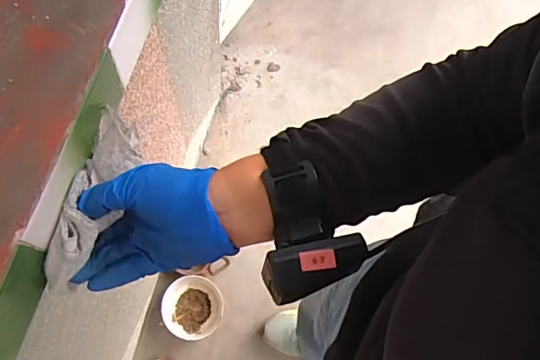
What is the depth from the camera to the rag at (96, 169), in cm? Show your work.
Edges: (124, 122), (55, 289)
Actual span parallel to the image plane ≈ 13.8 cm
Span in the image = √((124 − 55)² + (289 − 122)²) = 181 px
Focal length ≈ 470 px
Depth = focal length × actual span ÷ span in the image = 470 × 13.8 ÷ 181 = 35.8 cm
